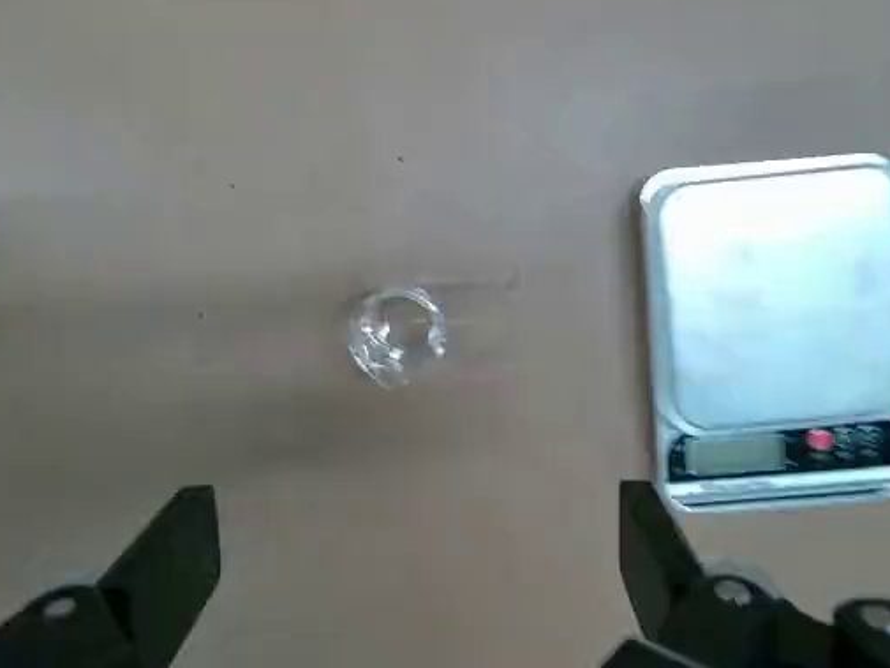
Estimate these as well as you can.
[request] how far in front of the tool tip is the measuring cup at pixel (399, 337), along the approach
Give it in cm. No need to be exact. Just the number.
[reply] 26
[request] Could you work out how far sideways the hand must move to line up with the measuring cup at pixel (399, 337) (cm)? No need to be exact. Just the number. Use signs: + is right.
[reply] -3
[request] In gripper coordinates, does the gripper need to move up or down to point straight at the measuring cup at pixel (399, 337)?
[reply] down
